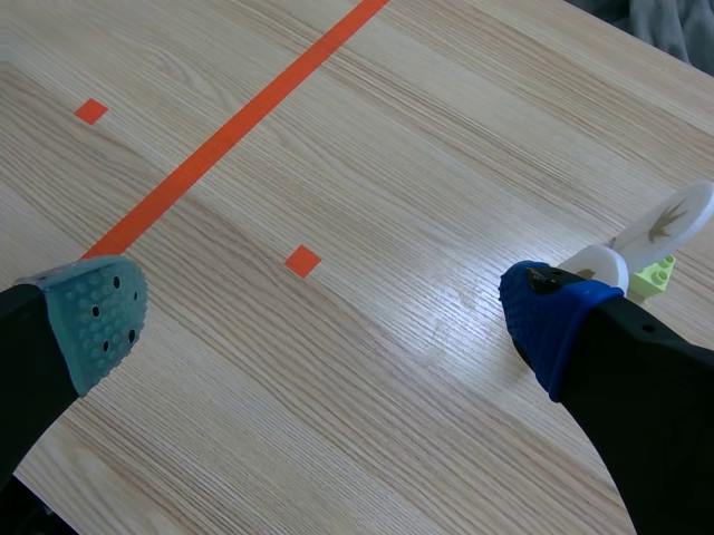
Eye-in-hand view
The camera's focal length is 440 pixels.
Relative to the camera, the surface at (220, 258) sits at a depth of 12.5 inches.
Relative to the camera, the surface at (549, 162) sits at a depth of 14.8 inches.
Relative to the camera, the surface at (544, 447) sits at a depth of 11.4 inches.
